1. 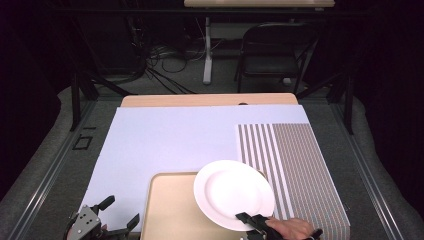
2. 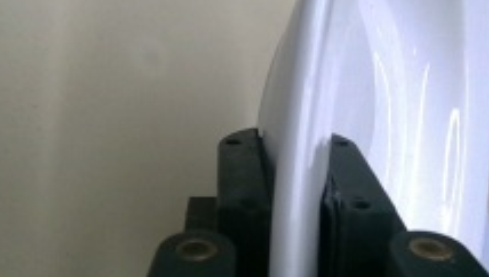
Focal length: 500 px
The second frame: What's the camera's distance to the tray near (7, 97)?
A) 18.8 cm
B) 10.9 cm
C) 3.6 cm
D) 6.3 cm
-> A) 18.8 cm
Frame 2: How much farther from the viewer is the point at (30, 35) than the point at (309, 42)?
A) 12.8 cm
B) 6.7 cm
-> A) 12.8 cm
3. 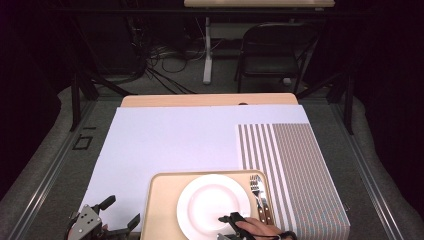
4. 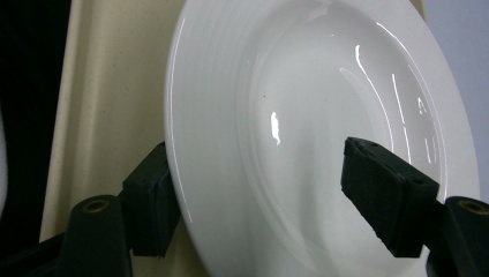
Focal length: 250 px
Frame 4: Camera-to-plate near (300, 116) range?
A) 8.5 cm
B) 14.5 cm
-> B) 14.5 cm
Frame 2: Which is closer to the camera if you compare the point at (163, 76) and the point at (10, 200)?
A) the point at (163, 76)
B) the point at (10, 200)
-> B) the point at (10, 200)
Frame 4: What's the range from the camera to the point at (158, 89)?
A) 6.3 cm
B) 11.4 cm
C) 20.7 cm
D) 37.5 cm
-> B) 11.4 cm
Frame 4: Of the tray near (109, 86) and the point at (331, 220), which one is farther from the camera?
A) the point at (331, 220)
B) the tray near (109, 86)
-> A) the point at (331, 220)
